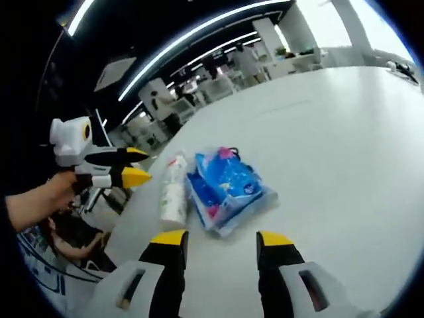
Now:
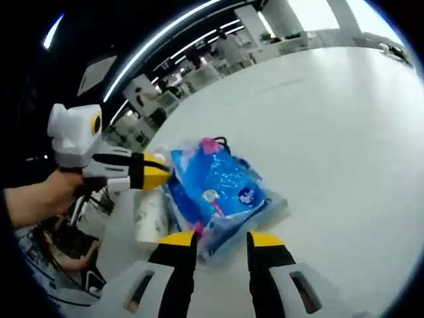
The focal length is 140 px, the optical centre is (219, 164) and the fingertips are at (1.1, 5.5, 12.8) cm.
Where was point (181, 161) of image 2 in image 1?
[203, 162]
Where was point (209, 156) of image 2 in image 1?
[224, 160]
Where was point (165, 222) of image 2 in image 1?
[185, 207]
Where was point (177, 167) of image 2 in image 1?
[200, 166]
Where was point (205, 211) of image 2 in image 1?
[220, 197]
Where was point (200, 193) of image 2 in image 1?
[217, 185]
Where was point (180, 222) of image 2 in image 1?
[199, 206]
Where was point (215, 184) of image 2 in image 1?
[227, 180]
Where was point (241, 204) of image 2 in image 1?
[245, 193]
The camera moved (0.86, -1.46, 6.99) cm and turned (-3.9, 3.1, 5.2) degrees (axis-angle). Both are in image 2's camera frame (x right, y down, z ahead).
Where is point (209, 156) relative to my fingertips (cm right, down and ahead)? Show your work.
Same point in image 1: (224, 160)
Lens distortion: small
Without the rotation = (224, 160) rotated by (3.9, -3.1, -5.2) degrees = (216, 150)
Parallax in x = 216 - 209 = 7 px, too small to triangulate
Depth ≈ 19.0 cm
Right of the camera = (x - centre x) * depth / focal length = (209 - 219) * 19.0 / 140 = -1.4 cm
Down from the camera = (y - centre y) * depth / focal length = (156 - 164) * 19.0 / 140 = -1.1 cm
Offset = (right, down, depth) - fingertips = (-1.4, -1.1, 19.0) - (1.1, 5.5, 12.8) = (-2.5, -6.6, 6.2) cm
Between the fingers? no
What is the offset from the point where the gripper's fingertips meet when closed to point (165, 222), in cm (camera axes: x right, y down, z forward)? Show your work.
Same point in image 1: (185, 207)
Lens distortion: too large to triangulate
Depth ≈ 18.3 cm
Right of the camera ≈ -7.9 cm
Down from the camera ≈ 8.4 cm
Offset = (right, down, depth) - fingertips = (-7.9, 8.4, 18.3) - (1.1, 5.5, 12.8) = (-9.0, 2.9, 5.5) cm
Between the fingers? no
